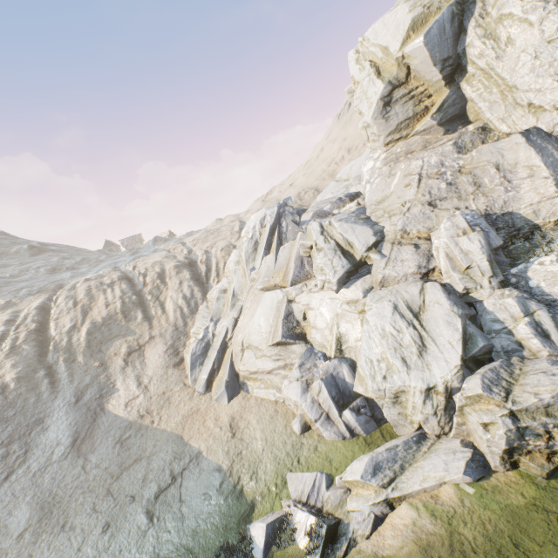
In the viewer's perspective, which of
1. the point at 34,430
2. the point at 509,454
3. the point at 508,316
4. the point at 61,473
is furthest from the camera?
the point at 34,430

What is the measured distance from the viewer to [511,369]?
984 centimetres

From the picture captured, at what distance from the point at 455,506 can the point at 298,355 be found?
383 inches

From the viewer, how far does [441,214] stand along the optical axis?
15.2 metres

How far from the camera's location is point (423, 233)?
1551cm

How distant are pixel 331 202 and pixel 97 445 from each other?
22935mm

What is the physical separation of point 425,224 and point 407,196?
2383 mm

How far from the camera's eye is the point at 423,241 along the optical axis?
15.3 meters

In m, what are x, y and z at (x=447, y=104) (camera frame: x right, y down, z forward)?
(10.35, -10.72, 17.11)

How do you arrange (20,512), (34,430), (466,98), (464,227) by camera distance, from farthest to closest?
(34,430), (466,98), (20,512), (464,227)

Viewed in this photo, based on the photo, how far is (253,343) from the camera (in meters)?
19.2

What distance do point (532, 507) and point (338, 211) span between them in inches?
712

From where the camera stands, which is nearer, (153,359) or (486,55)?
(486,55)

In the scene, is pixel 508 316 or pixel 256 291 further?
pixel 256 291

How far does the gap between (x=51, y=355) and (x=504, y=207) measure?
34.9 m

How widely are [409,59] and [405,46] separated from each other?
76cm

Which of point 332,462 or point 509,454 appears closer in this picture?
point 509,454

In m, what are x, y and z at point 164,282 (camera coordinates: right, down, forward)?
(-13.50, 0.46, 32.84)

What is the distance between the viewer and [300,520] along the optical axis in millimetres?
10102

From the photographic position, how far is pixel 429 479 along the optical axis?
9.33 m

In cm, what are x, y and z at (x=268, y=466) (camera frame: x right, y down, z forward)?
(-47, 869, 1296)

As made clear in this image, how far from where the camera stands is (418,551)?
764 cm

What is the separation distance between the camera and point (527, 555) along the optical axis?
6.59 meters
